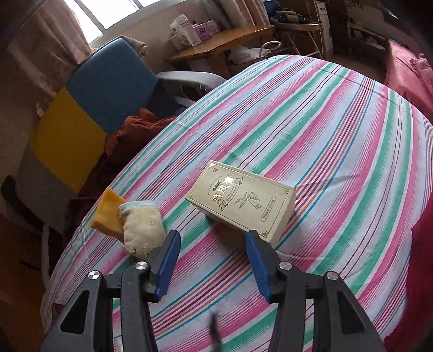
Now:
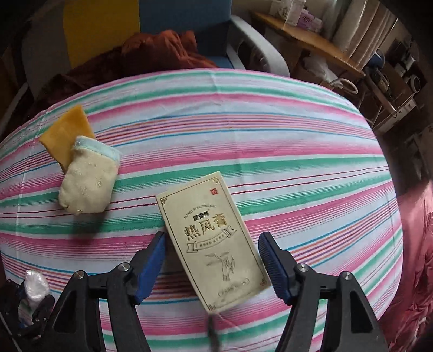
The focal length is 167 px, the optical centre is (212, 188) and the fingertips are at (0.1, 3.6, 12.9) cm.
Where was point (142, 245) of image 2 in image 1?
[204, 246]
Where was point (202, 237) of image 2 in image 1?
[225, 195]
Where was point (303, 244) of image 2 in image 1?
[313, 164]
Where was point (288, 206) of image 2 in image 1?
[283, 149]
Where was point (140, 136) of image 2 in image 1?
[161, 187]
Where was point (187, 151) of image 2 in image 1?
[196, 172]
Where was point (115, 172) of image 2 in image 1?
[158, 213]
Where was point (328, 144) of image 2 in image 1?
[280, 94]
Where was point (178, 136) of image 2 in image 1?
[184, 169]
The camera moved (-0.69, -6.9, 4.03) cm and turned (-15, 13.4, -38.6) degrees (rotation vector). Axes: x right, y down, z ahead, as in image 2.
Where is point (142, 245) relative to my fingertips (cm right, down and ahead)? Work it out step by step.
Same point in image 1: (204, 246)
Lens distortion: large, but it has little effect on this depth
With the camera's turn undone = (204, 246) rotated by (15, -13.4, 38.6) degrees = (146, 175)
Shift in y = 175 - 245 = -70 px
Pixels from centre = 175 - 188 = -13 px
Depth = (focal length × move down - pixels from centre × move ahead) / shift = (167 × (-6.9) - (-13) × 4.03) / (-70) = (-1152.3 - (-52.39)) / (-70) = -1099.91 / (-70) = 15.7 cm
Right of the camera ≈ -7.4 cm
Down from the camera ≈ 5.9 cm
From the fingertips = (right, down, depth) - fingertips = (-7.4, 5.9, 15.7) - (0.1, 3.6, 12.9) = (-7.5, 2.3, 2.8) cm
Between the fingers? no
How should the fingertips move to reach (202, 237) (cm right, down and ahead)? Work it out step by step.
Same point in image 1: (225, 195)
Lens distortion: small
With the camera's turn undone = (225, 195) rotated by (15, -13.4, 38.6) degrees = (196, 147)
Shift in y = 147 - 237 = -90 px
Pixels from centre = 147 - 188 = -41 px
Depth = (focal length × move down - pixels from centre × move ahead) / shift = (167 × (-6.9) - (-41) × 4.03) / (-90) = (-1152.3 - (-165.23)) / (-90) = -987.07 / (-90) = 11.0 cm
Right of the camera = (x - centre x) × depth / focal length = (202 - 212) × 11.0 / 167 = -0.7 cm
Down from the camera = (y - centre y) × depth / focal length = (237 - 188) × 11.0 / 167 = 3.2 cm
From the fingertips = (right, down, depth) - fingertips = (-0.7, 3.2, 11.0) - (0.1, 3.6, 12.9) = (-0.8, -0.4, -1.9) cm
Between the fingers? yes
